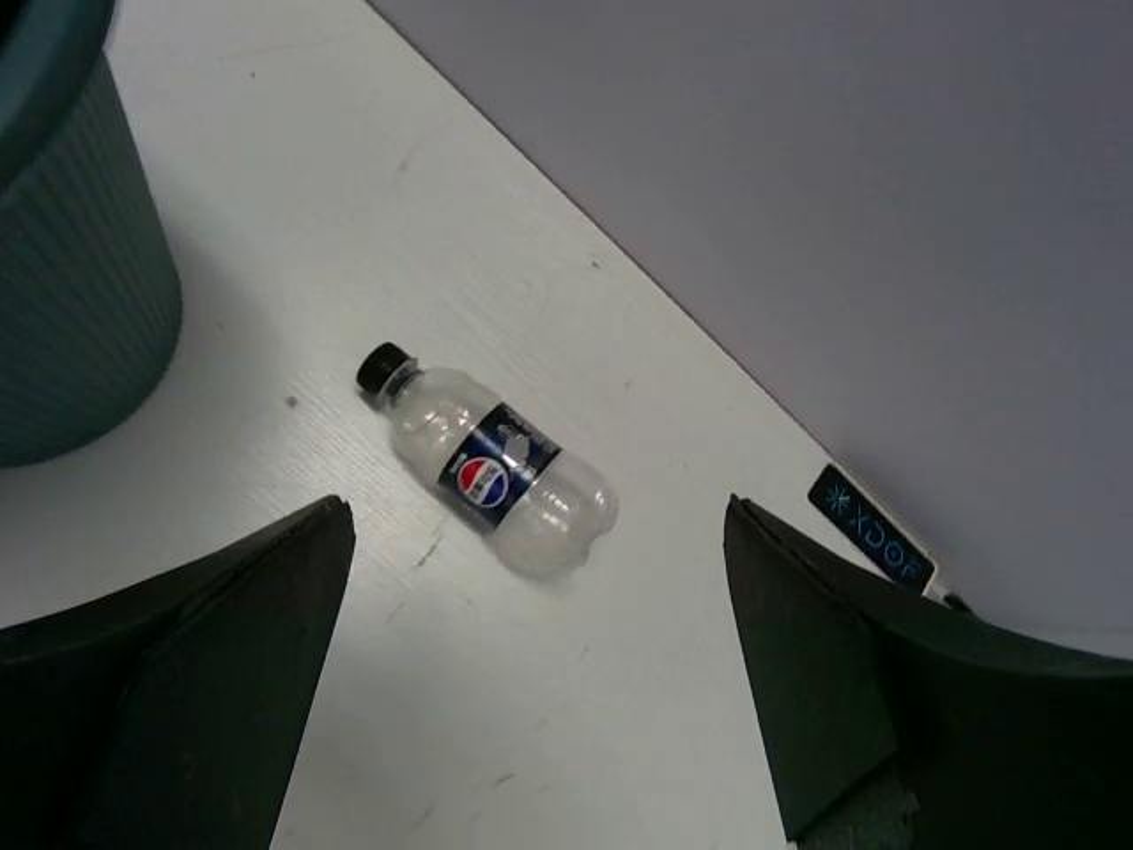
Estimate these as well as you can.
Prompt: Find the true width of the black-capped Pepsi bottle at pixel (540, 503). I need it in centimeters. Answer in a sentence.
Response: It's about 5.7 cm across.

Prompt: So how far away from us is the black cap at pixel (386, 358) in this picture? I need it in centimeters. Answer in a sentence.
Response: The camera is 36.6 cm from the black cap at pixel (386, 358).

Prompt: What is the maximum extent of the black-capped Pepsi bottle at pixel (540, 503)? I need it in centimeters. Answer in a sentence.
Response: I'd guess 15.5 cm.

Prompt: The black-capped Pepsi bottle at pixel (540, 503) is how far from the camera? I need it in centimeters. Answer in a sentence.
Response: I'd say 35.2 cm.

